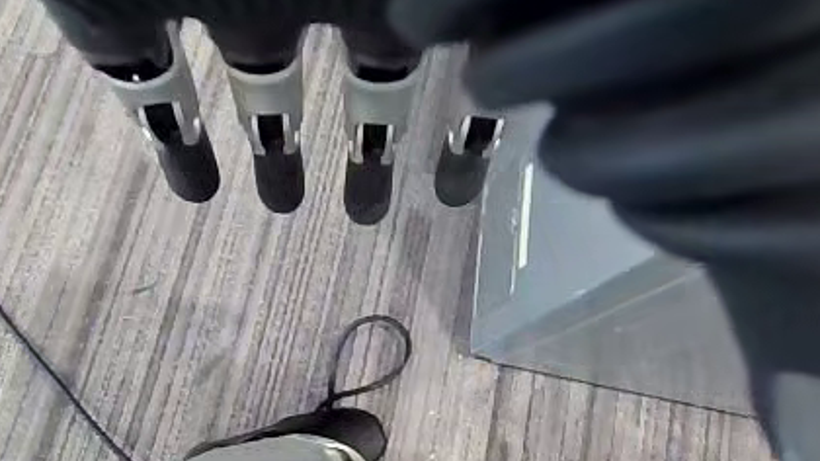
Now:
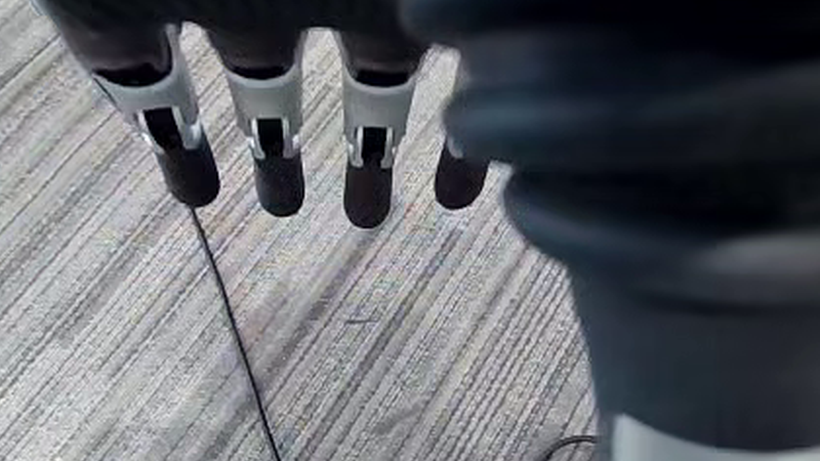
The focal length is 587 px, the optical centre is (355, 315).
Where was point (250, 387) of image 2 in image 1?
[57, 385]
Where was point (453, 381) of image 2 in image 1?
[252, 316]
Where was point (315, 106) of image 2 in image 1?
[27, 80]
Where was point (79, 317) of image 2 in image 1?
out of view
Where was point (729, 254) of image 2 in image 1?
moved
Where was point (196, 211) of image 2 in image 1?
out of view
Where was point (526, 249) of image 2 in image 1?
hidden
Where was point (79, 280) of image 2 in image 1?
out of view
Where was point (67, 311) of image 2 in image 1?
out of view
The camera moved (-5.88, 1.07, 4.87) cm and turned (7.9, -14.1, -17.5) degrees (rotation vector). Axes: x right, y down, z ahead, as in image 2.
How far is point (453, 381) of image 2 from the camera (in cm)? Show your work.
In image 1: (252, 316)
Lens distortion: small
Without the rotation = (252, 316) rotated by (-7.9, 14.1, 17.5) degrees = (387, 387)
Disparity in x = 387 - 453 = -66 px
Pixels from centre = 387 - 355 = 32 px
Depth = (focal length · move right - pixels from centre · move ahead) / disparity = (587 · (-5.88) - 32 · 4.87) / (-66) = (-3451.56 - 155.84) / (-66) = -3607.4 / (-66) = 54.7 cm
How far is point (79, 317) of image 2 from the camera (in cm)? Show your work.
In image 1: out of view, so can't triangulate
Depth ≈ 56.8 cm
